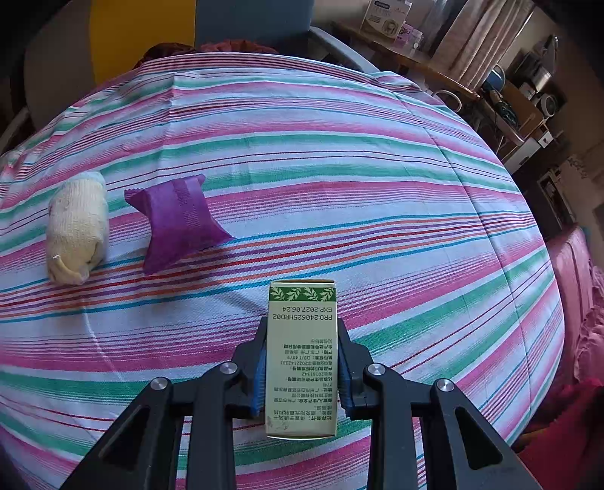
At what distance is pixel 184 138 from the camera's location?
17.0 centimetres

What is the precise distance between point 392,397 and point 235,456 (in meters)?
0.10

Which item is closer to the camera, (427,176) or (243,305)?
(243,305)

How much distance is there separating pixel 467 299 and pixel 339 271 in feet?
0.40

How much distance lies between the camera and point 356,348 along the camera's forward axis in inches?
3.55

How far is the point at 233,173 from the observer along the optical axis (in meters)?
0.17

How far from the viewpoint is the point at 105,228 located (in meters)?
0.11

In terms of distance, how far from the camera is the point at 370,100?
0.26 metres

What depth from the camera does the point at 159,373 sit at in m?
0.10

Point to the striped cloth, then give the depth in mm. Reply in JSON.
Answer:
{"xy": [340, 170], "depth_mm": 186}

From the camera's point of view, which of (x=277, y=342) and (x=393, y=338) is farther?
(x=393, y=338)

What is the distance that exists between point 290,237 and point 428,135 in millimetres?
271

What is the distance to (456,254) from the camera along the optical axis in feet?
0.59

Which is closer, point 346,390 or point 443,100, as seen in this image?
point 346,390

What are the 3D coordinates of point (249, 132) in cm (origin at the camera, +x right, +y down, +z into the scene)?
(-4.7, -12.1, 18.6)

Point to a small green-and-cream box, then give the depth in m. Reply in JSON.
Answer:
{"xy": [302, 358], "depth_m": 0.090}

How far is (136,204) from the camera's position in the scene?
4.31 inches

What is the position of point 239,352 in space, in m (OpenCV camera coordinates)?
(-0.024, 0.035, 0.085)

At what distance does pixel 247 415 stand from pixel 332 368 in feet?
0.13
